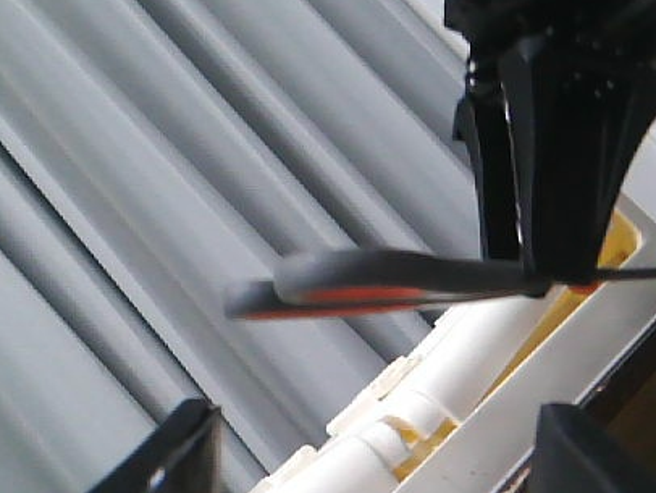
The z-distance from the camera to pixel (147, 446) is ten centimetres.
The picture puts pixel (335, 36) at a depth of one hundred three centimetres.
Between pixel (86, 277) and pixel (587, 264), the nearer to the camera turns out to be pixel (587, 264).
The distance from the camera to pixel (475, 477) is thirty centimetres.
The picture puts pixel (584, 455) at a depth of nine centimetres.
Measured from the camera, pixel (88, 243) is eighty-five centimetres away.
